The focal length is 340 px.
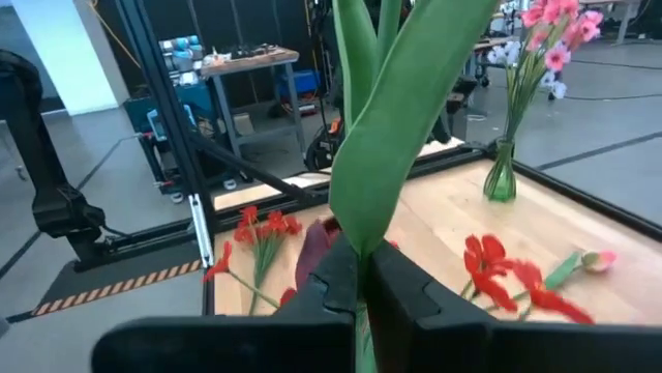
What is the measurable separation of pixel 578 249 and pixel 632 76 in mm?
5138

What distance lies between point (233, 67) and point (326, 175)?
1.985 meters

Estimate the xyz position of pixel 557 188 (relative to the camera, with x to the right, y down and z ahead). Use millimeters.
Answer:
(482, -2, 712)

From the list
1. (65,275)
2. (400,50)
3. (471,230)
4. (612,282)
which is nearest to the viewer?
(400,50)

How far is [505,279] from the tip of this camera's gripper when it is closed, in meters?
0.507

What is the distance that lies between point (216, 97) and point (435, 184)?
2.280 meters

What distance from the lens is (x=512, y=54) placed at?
2.020ft

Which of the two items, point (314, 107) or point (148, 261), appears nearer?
point (148, 261)

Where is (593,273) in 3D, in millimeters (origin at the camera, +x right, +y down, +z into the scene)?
(404, 130, 512)

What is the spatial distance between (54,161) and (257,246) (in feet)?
1.347

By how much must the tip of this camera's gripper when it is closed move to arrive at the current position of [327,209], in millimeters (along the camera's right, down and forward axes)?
(-22, 30, 668)

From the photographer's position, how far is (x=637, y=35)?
15.465ft

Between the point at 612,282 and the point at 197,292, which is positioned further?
the point at 197,292

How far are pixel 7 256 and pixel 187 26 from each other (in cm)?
297.0

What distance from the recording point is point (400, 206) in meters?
0.746

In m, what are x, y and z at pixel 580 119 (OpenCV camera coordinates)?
(2.419, -0.672, 3.222)

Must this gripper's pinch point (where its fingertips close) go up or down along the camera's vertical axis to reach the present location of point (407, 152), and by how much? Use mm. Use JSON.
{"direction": "up", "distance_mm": 28}

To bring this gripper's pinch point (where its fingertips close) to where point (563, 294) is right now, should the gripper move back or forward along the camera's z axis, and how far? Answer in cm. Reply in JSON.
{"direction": "forward", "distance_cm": 37.6}

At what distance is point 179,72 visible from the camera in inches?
95.89

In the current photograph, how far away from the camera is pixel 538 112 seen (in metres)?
3.542

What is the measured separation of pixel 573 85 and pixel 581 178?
2.487 meters

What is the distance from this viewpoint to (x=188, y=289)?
178.7 centimetres

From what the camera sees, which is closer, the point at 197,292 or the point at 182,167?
the point at 182,167

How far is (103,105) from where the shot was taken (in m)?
4.758

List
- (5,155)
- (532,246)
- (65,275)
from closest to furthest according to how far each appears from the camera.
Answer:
(532,246) → (65,275) → (5,155)

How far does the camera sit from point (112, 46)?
4266 millimetres

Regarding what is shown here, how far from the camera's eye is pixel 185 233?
734 millimetres
